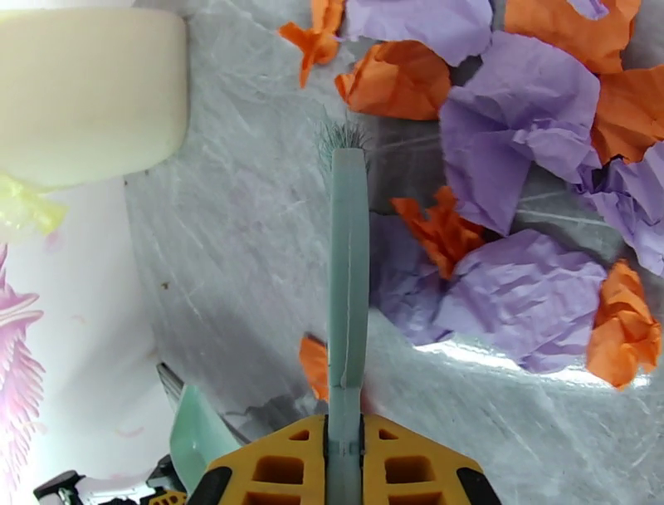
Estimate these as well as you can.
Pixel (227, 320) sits 13.5 in from the camera.
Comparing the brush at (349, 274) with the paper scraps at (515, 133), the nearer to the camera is the brush.
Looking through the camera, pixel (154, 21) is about 10.0 in away.
